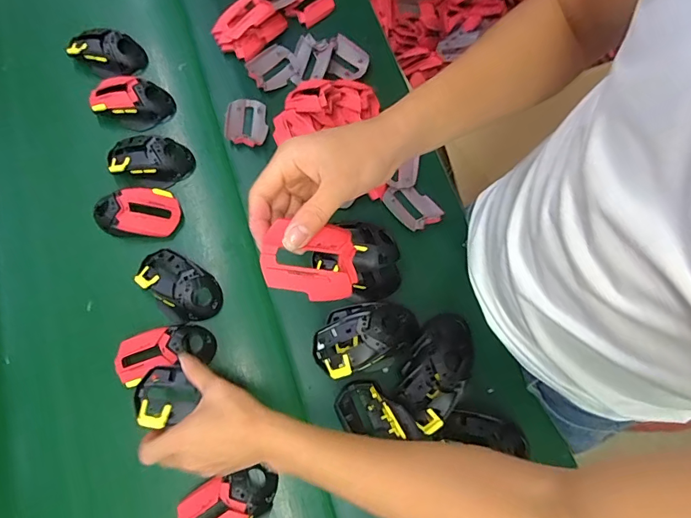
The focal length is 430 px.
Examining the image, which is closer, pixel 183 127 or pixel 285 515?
pixel 285 515

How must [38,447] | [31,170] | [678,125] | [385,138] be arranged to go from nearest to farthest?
[678,125], [385,138], [38,447], [31,170]

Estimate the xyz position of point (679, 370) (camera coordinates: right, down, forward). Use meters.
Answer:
(0.226, 0.076, 0.318)

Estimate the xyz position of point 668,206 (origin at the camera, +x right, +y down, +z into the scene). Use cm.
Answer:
(17.3, -2.9, 25.1)

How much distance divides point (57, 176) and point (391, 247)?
49.2 cm

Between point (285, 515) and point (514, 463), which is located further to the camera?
point (285, 515)

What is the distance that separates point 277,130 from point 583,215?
413mm

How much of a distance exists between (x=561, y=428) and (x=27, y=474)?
622 millimetres

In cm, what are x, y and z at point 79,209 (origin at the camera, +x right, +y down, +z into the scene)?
(-36.9, -6.8, 56.8)

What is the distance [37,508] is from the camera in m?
0.455

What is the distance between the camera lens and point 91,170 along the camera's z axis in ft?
1.973

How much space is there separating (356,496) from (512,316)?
9.62 inches

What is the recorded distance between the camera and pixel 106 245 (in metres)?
0.557

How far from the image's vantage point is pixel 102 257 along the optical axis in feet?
1.811

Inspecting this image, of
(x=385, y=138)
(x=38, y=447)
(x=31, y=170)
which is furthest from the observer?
(x=31, y=170)

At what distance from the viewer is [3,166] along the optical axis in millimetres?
596

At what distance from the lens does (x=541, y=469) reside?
0.323 meters

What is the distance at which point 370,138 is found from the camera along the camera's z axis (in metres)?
0.326

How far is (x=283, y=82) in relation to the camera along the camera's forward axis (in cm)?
65.0

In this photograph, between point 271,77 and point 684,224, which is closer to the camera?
point 684,224

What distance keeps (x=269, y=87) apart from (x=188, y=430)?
1.604ft

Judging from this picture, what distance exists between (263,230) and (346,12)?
21.15 inches

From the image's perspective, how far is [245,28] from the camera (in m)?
0.639
